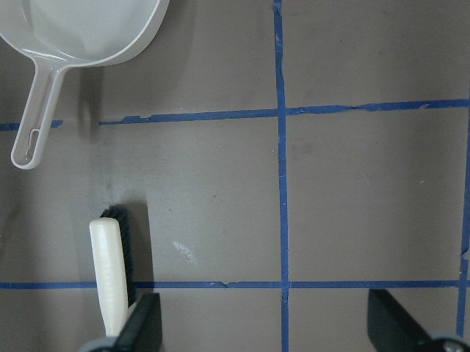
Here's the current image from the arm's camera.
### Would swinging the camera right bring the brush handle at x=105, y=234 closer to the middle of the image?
no

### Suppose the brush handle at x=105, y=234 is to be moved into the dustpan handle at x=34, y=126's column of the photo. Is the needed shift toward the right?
no

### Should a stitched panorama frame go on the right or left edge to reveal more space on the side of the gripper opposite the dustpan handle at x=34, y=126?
right

